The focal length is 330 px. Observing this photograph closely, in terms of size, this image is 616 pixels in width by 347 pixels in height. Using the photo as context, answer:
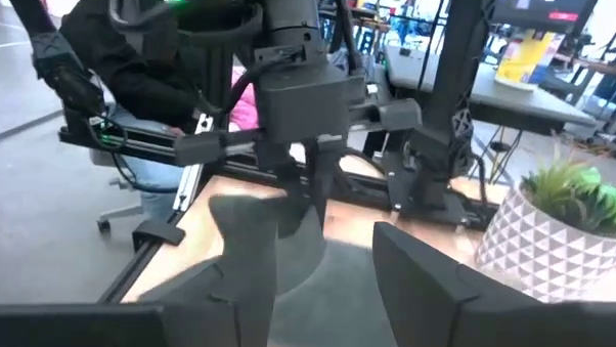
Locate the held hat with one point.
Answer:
(278,253)

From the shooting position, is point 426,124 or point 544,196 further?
point 426,124

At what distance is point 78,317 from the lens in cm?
3.3

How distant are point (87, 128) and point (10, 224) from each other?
1.22 metres

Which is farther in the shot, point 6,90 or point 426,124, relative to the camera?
point 6,90

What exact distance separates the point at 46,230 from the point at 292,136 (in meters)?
1.62

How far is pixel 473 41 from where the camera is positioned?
1.348ft

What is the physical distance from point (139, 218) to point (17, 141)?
42.87 inches

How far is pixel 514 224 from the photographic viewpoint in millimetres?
419

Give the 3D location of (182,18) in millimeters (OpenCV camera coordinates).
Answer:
(-78, -96, 204)

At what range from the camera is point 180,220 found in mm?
465

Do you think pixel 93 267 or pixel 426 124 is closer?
pixel 426 124

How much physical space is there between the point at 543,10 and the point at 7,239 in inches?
75.41

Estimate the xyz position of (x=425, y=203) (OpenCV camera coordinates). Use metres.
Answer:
(0.195, 0.050, 0.556)

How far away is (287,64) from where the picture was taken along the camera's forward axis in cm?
22.7

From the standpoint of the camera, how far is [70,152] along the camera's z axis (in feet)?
6.23

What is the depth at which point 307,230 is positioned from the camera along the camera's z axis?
0.892 ft

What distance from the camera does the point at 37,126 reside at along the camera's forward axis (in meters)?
2.10
